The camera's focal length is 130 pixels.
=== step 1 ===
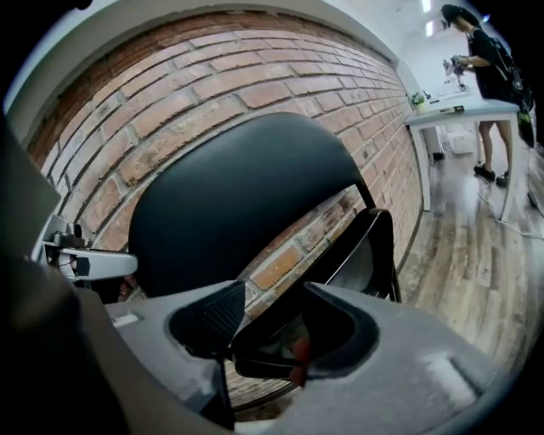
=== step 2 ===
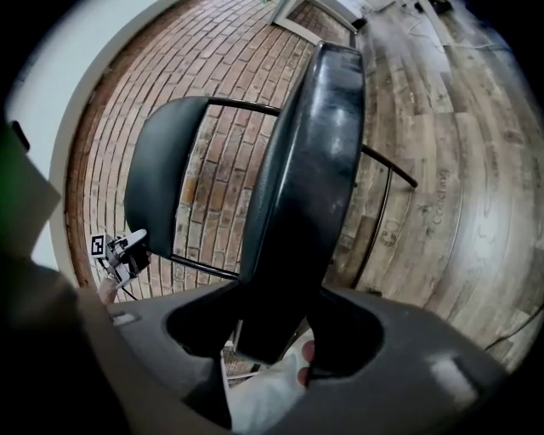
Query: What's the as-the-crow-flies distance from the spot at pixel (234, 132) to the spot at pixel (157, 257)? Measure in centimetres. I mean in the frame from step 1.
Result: ~20.1 cm.
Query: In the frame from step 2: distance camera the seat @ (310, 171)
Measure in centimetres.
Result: ~7.0 cm.
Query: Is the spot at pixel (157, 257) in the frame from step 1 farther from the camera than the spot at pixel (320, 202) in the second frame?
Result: Yes.
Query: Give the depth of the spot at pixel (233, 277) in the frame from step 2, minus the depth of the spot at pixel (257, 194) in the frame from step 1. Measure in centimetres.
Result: 40.2 cm.
